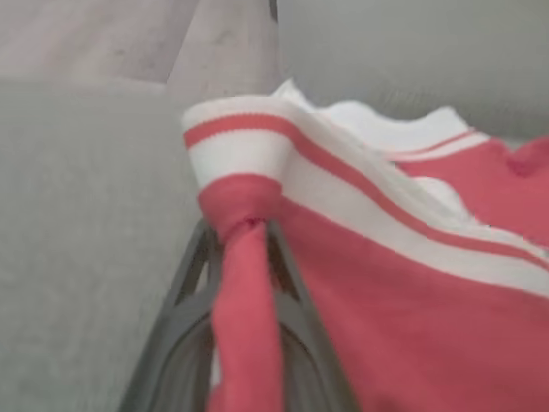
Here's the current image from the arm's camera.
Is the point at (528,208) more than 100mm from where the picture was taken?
yes
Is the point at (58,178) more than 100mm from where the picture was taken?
yes
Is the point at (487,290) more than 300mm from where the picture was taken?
no
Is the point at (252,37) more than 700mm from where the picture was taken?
yes
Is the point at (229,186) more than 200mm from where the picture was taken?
no
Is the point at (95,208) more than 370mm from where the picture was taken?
no
